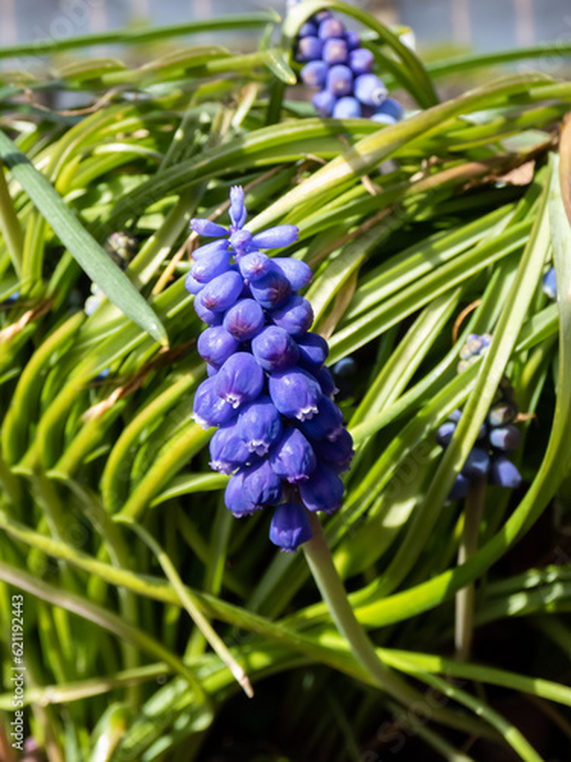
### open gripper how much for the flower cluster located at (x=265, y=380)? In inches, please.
Around 0.7 in across.

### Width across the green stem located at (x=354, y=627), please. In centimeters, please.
Probably around 0.3 cm.

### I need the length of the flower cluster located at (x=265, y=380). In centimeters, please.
It measures roughly 4.8 cm.

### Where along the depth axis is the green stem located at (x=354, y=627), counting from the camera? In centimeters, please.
Approximately 18.1 cm.

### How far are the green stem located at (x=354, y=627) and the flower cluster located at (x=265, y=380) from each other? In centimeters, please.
Around 4.4 cm.

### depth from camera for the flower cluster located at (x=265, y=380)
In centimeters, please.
Looks like 16.2 cm.

